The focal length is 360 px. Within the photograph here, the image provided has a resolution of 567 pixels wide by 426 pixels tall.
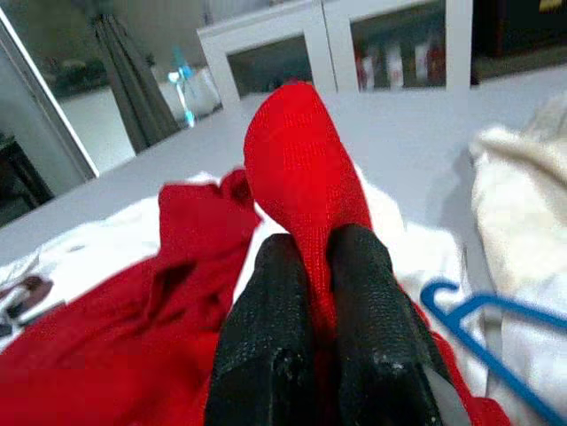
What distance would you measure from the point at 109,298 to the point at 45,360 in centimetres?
6.0

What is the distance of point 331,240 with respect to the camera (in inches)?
3.26

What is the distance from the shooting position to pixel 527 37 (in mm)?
1004

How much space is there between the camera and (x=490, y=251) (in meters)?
0.258

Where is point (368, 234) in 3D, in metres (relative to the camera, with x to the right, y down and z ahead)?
(0.019, 0.006, 0.081)

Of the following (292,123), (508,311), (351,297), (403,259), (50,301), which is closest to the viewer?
(351,297)

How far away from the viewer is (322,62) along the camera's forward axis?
106.7 centimetres

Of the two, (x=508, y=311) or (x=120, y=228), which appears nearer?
(x=508, y=311)

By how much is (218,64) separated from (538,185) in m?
1.007

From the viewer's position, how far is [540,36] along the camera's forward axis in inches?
39.24

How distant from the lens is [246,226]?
1.089 feet

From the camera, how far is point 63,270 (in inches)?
16.80

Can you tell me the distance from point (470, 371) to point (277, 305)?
17.6 cm

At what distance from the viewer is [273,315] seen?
0.062 meters

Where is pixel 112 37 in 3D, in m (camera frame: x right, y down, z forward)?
(-0.650, -0.654, 1.368)

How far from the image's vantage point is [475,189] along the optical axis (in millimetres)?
320

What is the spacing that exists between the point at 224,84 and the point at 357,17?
0.443 meters

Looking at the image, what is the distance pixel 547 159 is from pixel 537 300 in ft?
0.505

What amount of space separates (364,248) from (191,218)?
28.4cm

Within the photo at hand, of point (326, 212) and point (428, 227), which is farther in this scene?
point (428, 227)

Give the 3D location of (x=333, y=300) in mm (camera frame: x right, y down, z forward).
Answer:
(10, 19, 74)

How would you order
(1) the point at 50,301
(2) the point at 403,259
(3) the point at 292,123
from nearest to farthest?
(3) the point at 292,123 → (2) the point at 403,259 → (1) the point at 50,301

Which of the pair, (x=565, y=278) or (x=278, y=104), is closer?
(x=278, y=104)
